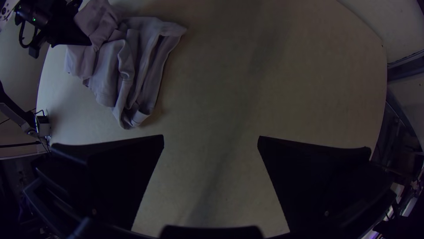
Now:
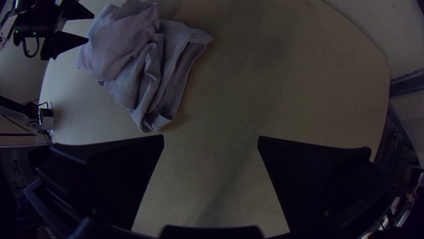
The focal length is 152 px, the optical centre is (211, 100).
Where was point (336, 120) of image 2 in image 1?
[330, 105]
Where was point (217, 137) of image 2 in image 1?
[197, 131]
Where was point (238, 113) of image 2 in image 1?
[216, 104]
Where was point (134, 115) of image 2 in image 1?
[115, 113]
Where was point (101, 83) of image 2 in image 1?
[86, 85]
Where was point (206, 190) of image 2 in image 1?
[192, 187]
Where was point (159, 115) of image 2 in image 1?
[137, 111]
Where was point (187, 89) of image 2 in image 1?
[164, 83]
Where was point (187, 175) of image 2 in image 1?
[172, 172]
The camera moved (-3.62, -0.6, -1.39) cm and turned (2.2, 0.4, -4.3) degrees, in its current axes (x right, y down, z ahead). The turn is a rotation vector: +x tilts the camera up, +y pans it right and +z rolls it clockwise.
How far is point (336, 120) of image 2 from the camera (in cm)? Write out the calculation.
Match in image 1: (330, 105)
Lens distortion: too large to triangulate
Depth ≈ 20.5 cm
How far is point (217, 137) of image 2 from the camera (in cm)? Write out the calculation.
Match in image 1: (197, 131)
Lens distortion: small
Without the rotation = (197, 131) rotated by (-2.2, -0.4, 4.3) degrees = (193, 136)
Shift in x = 193 - 217 = -24 px
Pixels from centre = 193 - 211 = -18 px
Depth = (focal length * move right - pixels from centre * move ahead) / shift = (152 * (-3.62) - (-18) * (-1.39)) / (-24) = (-550.24 - 25.02) / (-24) = -575.26 / (-24) = 24.0 cm
